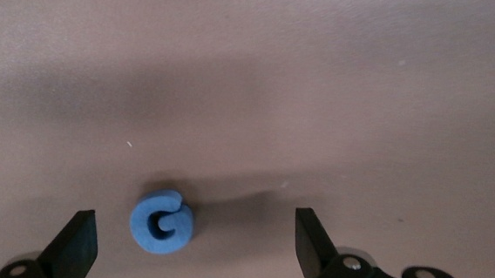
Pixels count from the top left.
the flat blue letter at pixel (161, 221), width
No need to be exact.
3 centimeters
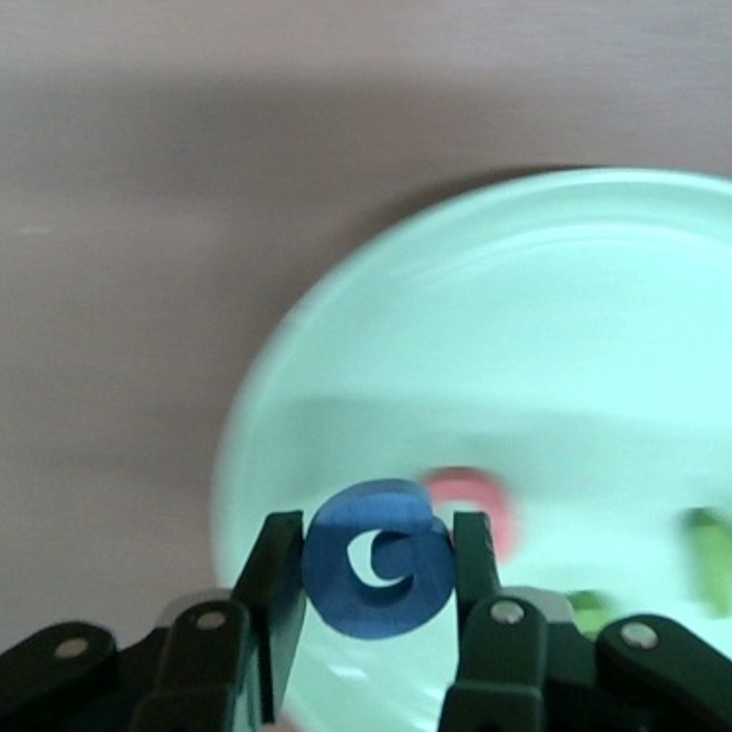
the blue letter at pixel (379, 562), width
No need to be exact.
3 centimeters
